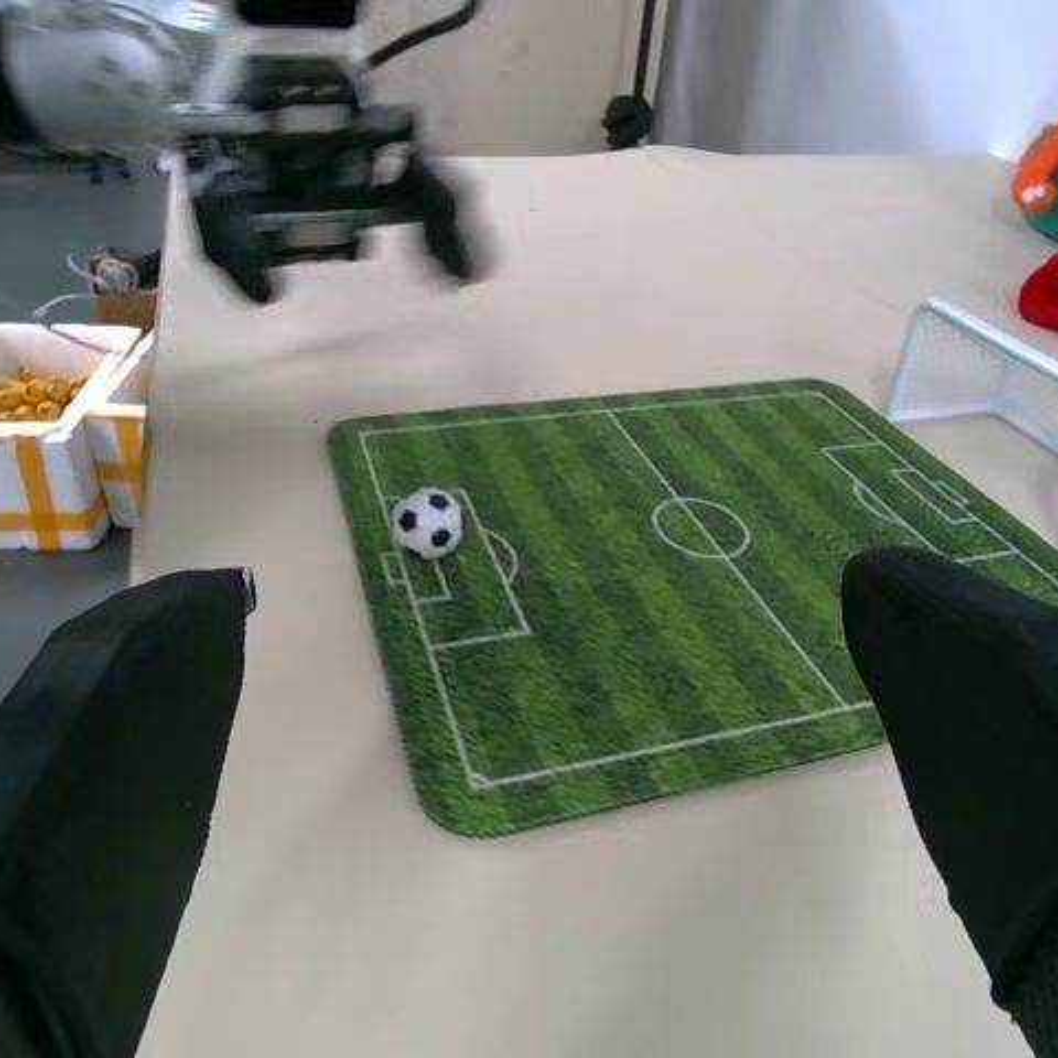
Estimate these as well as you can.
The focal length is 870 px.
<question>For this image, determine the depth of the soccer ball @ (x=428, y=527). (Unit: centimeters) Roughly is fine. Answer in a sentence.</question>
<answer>The range from the camera to the soccer ball @ (x=428, y=527) is 26 centimeters.</answer>
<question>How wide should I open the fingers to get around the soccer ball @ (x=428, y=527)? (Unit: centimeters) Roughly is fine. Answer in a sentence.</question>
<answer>Side to side, the width of the soccer ball @ (x=428, y=527) is about 2 centimeters.</answer>
